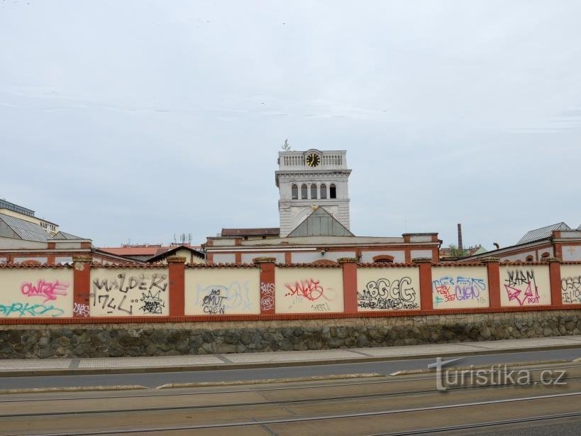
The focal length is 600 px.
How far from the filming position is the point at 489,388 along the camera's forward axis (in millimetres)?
11405

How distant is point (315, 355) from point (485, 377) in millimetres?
6507

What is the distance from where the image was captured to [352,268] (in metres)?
20.9

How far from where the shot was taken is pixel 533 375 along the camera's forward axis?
43.1 ft

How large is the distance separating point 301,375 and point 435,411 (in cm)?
554

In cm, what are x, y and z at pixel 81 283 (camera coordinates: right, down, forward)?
(-647, 204, 1851)

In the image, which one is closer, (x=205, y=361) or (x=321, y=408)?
(x=321, y=408)

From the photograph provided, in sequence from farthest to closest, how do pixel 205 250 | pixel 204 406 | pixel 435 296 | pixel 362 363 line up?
pixel 205 250 → pixel 435 296 → pixel 362 363 → pixel 204 406

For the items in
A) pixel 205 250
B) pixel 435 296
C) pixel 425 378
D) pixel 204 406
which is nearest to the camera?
pixel 204 406

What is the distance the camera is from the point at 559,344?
19.6 m

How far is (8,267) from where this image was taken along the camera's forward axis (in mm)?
18235

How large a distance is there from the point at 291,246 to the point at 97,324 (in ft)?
78.2

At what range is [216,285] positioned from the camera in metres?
19.7

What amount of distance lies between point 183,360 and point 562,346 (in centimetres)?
1186

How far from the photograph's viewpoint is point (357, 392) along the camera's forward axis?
11.4 meters

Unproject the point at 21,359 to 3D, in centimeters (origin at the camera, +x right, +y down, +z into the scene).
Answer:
(-792, 417, 1751)

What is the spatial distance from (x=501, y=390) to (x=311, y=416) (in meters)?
4.02

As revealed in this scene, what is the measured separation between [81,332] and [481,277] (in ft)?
46.1

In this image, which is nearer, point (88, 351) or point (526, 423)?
point (526, 423)

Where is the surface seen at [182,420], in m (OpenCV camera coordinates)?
(-1.61, 3.02, 8.97)

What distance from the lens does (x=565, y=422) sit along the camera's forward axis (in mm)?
8500

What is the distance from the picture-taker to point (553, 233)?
45.3 m

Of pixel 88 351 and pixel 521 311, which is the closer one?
pixel 88 351
